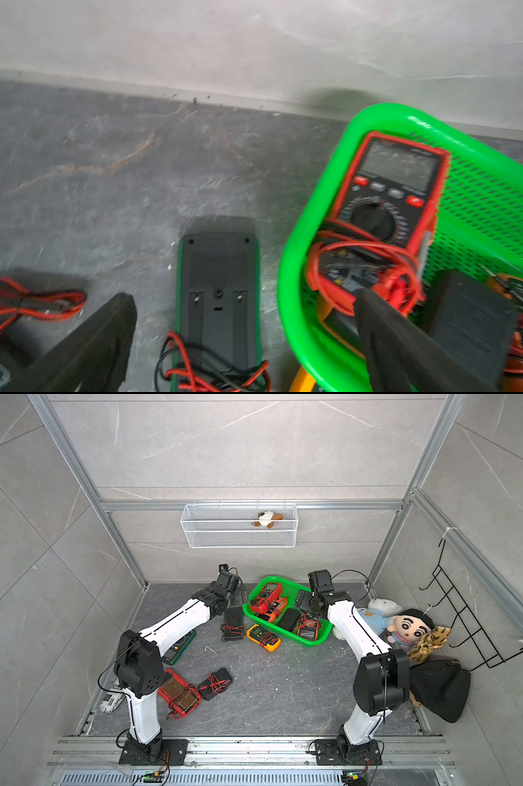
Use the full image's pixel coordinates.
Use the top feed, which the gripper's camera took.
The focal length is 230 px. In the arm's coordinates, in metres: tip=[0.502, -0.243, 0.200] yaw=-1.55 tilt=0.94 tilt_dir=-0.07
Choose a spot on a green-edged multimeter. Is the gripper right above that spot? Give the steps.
Green-edged multimeter: pixel (219, 294)
Spot straight below the gripper: (226, 303)
Offset right in the picture ≈ -0.007 m
Offset up in the picture ≈ 0.007 m
Picture right, in the arm's axes = (cos(yaw), sin(yaw)) = (cos(-1.55), sin(-1.55)) = (0.021, -1.000)
Picture up, in the arm's axes = (-sin(yaw), cos(yaw)) = (1.000, 0.021)
Move = offset right * picture right + offset up * picture up = -0.007 * (0.021, -1.000) + 0.007 * (1.000, 0.021) = (0.007, 0.007) m
Goal = tip + move = (0.502, -0.243) + (0.007, 0.007) = (0.509, -0.236) m
Distance to move = sqrt(0.007^2 + 0.007^2) = 0.010 m
Lined up (within 0.02 m)? 0.010 < 0.02, so yes
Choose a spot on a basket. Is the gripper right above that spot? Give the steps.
Basket: pixel (291, 264)
Spot straight below the gripper: (226, 303)
Offset right in the picture ≈ 0.049 m
Offset up in the picture ≈ 0.026 m
Picture right, in the arm's axes = (cos(yaw), sin(yaw)) = (cos(-1.55), sin(-1.55)) = (0.021, -1.000)
Picture up, in the arm's axes = (-sin(yaw), cos(yaw)) = (1.000, 0.021)
Move = offset right * picture right + offset up * picture up = 0.049 * (0.021, -1.000) + 0.026 * (1.000, 0.021) = (0.027, -0.048) m
Goal = tip + move = (0.502, -0.243) + (0.027, -0.048) = (0.529, -0.291) m
Distance to move = sqrt(0.027^2 + (-0.048)^2) = 0.055 m
Lined up (within 0.02 m)? 0.055 >= 0.02, so no
